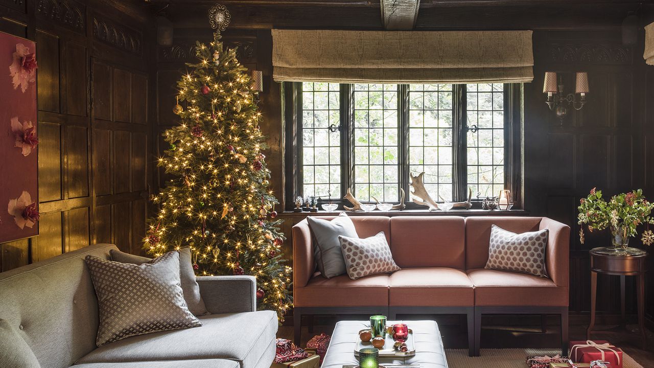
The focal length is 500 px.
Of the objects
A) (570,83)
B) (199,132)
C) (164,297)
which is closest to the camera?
(164,297)

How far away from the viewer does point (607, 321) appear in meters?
4.48

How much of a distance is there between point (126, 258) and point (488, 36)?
11.7 feet

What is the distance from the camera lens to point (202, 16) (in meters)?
4.50

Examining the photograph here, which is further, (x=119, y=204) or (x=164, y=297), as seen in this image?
(x=119, y=204)

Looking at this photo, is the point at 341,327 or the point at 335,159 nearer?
the point at 341,327

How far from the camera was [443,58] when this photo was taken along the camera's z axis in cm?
454

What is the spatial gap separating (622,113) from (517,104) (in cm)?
91

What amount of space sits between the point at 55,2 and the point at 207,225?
5.95 feet

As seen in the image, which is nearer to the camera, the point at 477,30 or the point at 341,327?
the point at 341,327

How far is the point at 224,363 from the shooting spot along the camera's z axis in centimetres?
231

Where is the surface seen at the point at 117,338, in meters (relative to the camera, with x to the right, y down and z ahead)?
(-1.08, 0.79, 2.57)

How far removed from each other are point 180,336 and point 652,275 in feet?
12.8

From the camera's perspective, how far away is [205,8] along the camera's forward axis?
14.6 ft

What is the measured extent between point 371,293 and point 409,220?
898mm

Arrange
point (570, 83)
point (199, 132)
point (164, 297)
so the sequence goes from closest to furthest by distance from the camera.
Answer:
1. point (164, 297)
2. point (199, 132)
3. point (570, 83)

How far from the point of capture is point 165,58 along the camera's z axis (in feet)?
14.9

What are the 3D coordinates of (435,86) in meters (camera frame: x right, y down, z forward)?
(1.04, -0.94, 4.79)

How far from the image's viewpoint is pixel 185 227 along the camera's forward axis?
3820 millimetres

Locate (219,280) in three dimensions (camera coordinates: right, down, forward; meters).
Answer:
(-0.66, 0.60, 3.07)

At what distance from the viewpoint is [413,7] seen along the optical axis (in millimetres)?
4195

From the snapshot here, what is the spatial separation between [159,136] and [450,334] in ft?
10.1

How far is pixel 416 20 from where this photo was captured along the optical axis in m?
4.50
